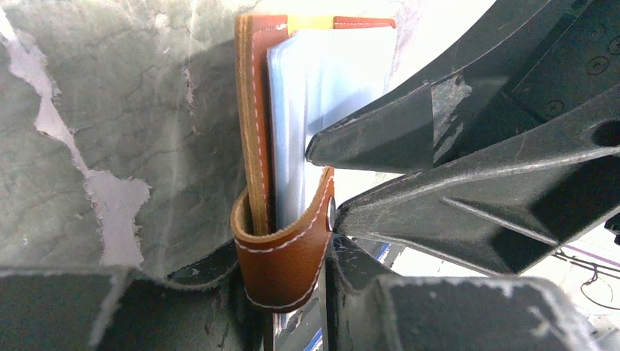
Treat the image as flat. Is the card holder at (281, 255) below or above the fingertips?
below

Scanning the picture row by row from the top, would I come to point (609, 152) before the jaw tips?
yes

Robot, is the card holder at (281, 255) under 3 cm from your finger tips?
no

